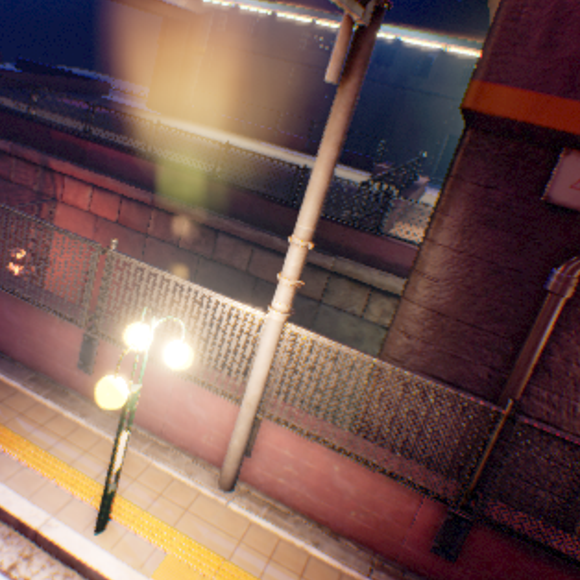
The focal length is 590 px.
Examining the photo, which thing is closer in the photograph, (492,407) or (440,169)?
(492,407)

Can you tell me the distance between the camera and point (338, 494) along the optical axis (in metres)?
6.98

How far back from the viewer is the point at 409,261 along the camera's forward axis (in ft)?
55.6

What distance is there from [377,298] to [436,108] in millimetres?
33367

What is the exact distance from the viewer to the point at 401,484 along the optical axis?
673 cm

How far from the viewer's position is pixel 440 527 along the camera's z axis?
6628 millimetres

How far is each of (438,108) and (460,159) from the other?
4194 cm

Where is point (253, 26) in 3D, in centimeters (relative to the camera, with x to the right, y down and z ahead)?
(-328, -2245, 4914)

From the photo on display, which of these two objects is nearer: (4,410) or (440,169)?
(4,410)

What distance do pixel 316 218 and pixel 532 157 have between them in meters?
2.64

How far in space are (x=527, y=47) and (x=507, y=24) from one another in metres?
0.33

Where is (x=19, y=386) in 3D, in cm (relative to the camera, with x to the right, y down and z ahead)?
(-366, 130, 752)

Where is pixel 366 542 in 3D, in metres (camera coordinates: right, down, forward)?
(0.76, 2.77, 7.02)

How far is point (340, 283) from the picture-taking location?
17.4 metres

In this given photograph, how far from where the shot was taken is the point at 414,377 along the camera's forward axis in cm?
620

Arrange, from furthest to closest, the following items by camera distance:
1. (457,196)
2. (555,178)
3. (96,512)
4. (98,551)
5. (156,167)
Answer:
(156,167)
(457,196)
(555,178)
(96,512)
(98,551)

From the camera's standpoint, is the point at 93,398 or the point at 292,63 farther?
the point at 292,63

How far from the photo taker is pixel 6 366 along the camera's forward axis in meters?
7.78

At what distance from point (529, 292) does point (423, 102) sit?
139 feet

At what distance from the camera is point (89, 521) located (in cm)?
596

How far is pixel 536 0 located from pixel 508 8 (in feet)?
0.86

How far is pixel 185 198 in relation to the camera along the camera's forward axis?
18.4m

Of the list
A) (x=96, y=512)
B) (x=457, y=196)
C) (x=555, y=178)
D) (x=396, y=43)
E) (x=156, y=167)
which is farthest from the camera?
(x=396, y=43)
